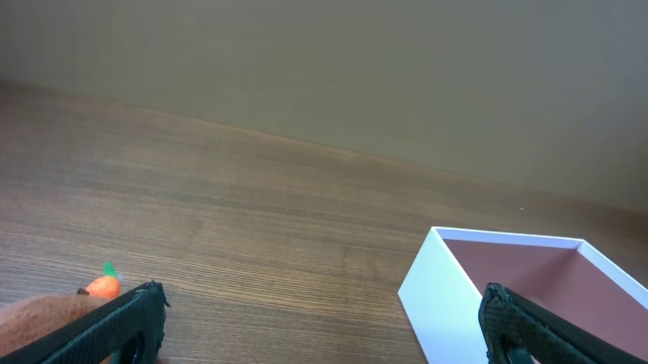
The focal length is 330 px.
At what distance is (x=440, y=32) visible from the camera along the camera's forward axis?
1.762ft

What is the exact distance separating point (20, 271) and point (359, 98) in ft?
1.65

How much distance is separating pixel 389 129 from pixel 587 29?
0.36 metres

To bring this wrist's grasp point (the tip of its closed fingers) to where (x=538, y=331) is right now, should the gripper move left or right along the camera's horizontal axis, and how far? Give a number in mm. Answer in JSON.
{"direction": "right", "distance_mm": 47}

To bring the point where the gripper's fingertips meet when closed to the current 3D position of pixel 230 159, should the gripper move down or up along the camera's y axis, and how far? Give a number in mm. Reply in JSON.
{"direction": "up", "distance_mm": 70}

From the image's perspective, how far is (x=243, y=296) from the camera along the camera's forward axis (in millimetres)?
296

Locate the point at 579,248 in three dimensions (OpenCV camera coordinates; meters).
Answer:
(0.270, 0.069, 0.345)

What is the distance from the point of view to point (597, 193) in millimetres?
714

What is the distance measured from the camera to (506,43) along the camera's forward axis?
0.55m

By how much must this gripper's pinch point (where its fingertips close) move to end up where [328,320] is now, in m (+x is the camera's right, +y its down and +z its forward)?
(0.004, 0.090, 0.201)

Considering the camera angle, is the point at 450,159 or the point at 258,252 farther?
the point at 450,159

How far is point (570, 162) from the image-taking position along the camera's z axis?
0.67 m

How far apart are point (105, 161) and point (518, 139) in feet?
2.30

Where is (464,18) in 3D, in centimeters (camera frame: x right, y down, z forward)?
(22.5, -26.5, 52.6)

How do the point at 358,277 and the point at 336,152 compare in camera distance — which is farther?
the point at 336,152

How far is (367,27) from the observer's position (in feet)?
1.74

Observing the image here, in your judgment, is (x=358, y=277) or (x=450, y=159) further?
(x=450, y=159)

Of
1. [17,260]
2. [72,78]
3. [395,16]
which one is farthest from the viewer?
[72,78]

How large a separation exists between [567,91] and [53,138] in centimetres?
83.1

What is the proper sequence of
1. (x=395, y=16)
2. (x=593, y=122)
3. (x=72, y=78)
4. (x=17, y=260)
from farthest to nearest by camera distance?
1. (x=593, y=122)
2. (x=72, y=78)
3. (x=395, y=16)
4. (x=17, y=260)

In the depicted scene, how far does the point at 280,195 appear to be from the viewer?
0.45 metres

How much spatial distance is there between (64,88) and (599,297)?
81.5 cm

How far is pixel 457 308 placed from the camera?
0.26m

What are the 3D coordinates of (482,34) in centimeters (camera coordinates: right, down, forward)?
(26.1, -24.5, 54.0)

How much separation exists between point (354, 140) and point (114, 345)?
1.904 ft

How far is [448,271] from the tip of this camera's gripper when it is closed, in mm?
208

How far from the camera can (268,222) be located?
1.292ft
